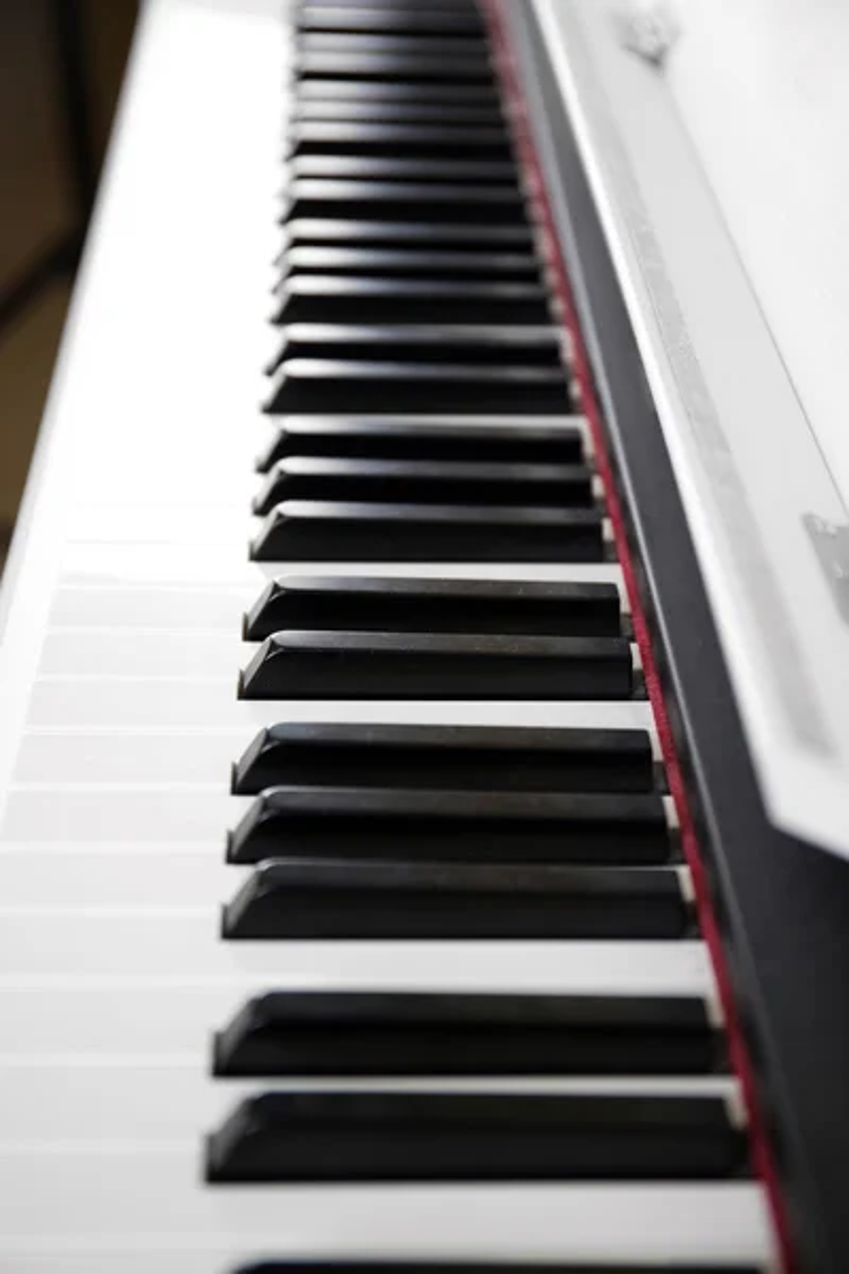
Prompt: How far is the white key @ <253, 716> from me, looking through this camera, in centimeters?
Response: 45.5

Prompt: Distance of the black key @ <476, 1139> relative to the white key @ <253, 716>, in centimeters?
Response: 11.1

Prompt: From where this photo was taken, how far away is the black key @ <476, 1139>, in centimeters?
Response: 39.0

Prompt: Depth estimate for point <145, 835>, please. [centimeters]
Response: 43.3

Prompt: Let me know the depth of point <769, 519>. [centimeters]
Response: 41.8

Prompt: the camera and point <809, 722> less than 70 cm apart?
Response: yep

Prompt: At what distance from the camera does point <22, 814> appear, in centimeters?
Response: 43.4

